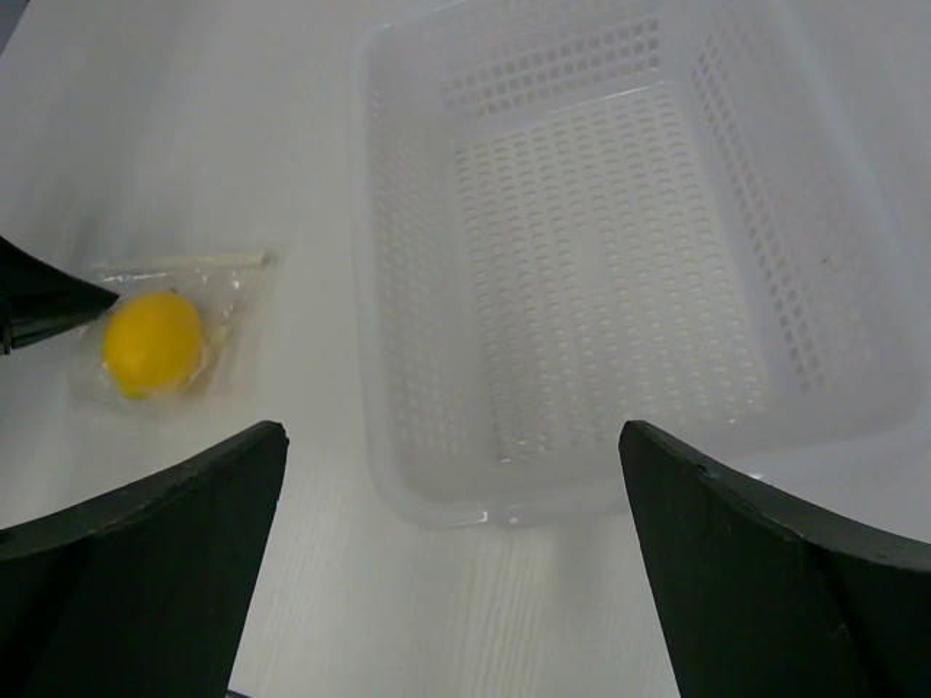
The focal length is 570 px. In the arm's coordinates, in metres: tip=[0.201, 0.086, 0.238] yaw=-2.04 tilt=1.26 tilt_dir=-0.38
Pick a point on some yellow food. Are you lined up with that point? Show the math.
Yellow food: pixel (153, 335)
Where the gripper would land, going straight down: (524, 495)
Error right in the picture ≈ -0.274 m
Error up in the picture ≈ 0.128 m
Picture right, in the arm's axes = (cos(yaw), sin(yaw)) = (cos(-2.04), sin(-2.04)) = (-0.452, -0.892)
Picture up, in the arm's axes = (-sin(yaw), cos(yaw)) = (0.892, -0.452)
Move = error right * picture right + error up * picture up = -0.274 * (-0.452, -0.892) + 0.128 * (0.892, -0.452) = (0.238, 0.187) m
Target = tip + move = (0.201, 0.086) + (0.238, 0.187) = (0.439, 0.273) m
Distance to move = sqrt(0.238^2 + 0.187^2) = 0.303 m
Lined up (within 0.02 m)? 0.303 >= 0.02, so no
